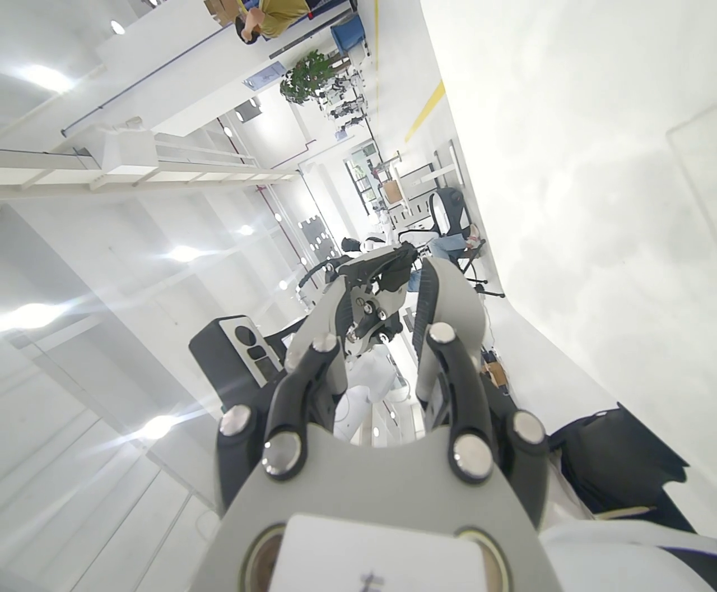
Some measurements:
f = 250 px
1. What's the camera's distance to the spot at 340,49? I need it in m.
4.477
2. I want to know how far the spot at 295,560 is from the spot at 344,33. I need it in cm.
608.2
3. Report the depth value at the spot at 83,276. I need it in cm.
341.2
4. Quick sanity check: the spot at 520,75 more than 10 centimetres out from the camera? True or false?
true
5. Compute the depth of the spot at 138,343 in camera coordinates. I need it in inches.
141.0
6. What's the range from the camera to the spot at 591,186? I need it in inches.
8.1
